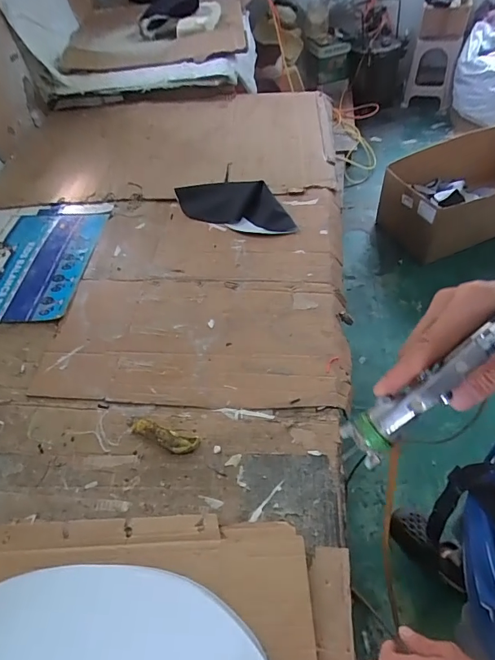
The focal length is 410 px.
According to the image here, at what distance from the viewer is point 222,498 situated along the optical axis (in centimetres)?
70.1

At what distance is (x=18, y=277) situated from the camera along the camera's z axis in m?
1.148

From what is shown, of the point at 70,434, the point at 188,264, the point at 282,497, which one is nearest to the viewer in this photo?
the point at 282,497

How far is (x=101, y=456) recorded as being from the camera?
0.777 m

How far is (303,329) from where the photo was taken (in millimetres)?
947

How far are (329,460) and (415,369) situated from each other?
1.651 feet

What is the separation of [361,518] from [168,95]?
181.2 cm

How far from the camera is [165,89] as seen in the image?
1801 millimetres

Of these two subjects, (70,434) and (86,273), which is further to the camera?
(86,273)

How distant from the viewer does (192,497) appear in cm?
70.6

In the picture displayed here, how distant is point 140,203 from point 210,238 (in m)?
0.294

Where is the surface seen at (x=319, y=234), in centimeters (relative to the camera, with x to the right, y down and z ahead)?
(20.0, -26.5, 114.8)

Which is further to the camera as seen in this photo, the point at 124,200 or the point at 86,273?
the point at 124,200

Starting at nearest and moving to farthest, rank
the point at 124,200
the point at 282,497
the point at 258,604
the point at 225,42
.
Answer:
the point at 258,604
the point at 282,497
the point at 124,200
the point at 225,42

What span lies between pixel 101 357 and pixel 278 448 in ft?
1.493

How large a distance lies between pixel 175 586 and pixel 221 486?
18.1 centimetres

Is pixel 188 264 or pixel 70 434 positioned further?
pixel 188 264

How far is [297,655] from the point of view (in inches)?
20.85

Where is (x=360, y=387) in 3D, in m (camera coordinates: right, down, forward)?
(0.454, 0.230, 1.652)

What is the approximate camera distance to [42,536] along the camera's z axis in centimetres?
64.1

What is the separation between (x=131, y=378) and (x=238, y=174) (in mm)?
868

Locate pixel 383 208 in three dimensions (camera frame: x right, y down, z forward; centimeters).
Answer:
(70.8, -63.1, 214.0)

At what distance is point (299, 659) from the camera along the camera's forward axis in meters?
0.527
